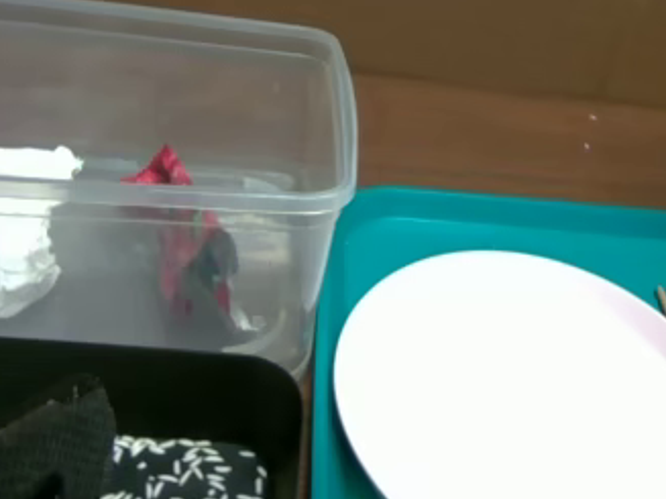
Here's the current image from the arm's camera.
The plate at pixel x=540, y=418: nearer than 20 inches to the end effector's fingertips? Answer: Yes.
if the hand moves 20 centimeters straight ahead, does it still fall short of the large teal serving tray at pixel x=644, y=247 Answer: Yes.
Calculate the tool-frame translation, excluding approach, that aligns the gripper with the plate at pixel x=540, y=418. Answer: 1.9 inches right; 6.1 inches down.
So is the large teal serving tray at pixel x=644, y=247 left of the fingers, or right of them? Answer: Right.
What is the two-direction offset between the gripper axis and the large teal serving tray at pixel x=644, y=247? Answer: 5.6 inches right; 6.5 inches down.
